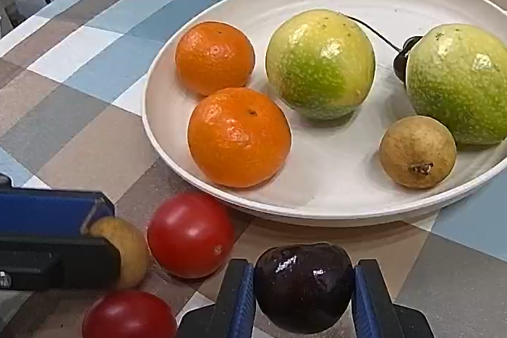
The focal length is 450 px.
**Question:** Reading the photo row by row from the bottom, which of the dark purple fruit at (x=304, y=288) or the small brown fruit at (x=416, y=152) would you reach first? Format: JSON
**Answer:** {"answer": "the dark purple fruit"}

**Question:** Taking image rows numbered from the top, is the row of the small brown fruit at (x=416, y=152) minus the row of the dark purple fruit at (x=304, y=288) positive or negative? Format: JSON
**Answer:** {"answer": "negative"}

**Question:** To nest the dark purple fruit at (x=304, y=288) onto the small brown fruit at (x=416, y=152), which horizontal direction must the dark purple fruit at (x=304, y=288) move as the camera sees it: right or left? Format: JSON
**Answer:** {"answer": "right"}

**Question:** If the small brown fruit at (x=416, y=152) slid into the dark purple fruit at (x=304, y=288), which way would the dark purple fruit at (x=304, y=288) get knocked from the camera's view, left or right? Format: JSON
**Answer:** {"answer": "left"}

